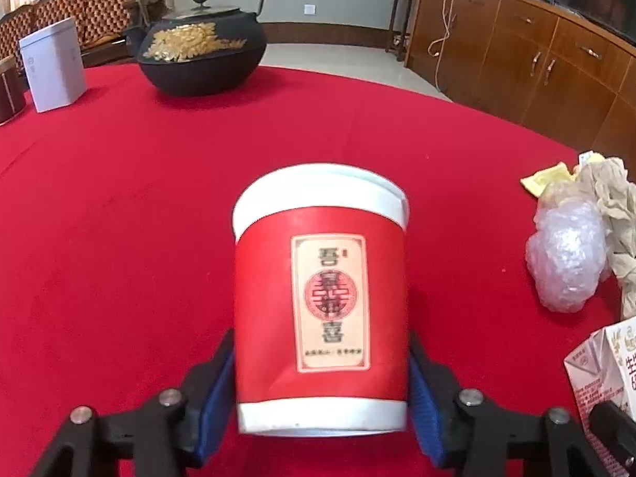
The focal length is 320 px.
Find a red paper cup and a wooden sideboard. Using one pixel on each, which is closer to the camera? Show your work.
Red paper cup: pixel (320, 232), depth ~ 9.3 cm
Wooden sideboard: pixel (524, 61), depth ~ 98.3 cm
Depths: 9.3 < 98.3
Answer: red paper cup
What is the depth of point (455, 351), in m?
0.138
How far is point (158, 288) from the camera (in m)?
0.147
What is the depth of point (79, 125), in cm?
26.3
